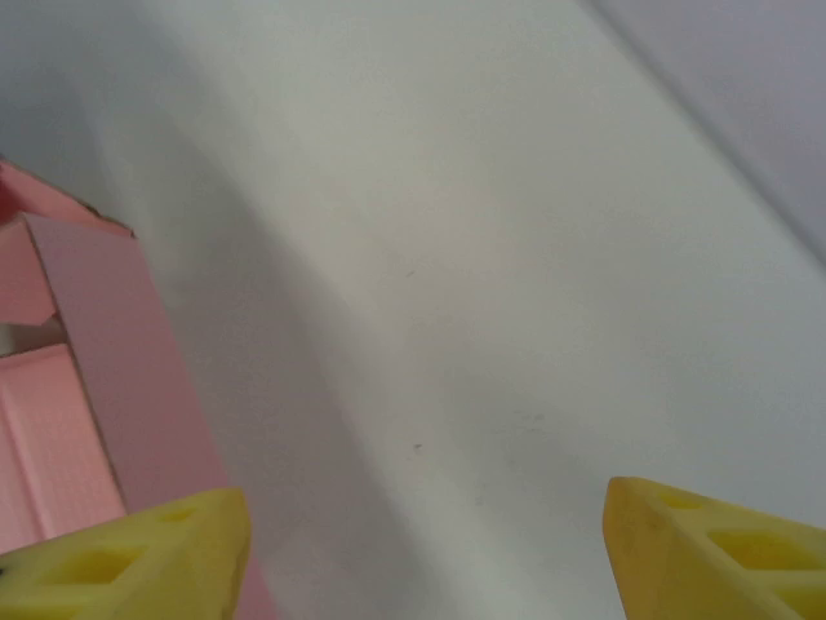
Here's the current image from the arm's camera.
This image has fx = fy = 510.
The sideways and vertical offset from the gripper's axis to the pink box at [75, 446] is 15.1 cm to the left and 7.7 cm down.
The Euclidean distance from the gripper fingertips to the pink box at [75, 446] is 19.7 cm.
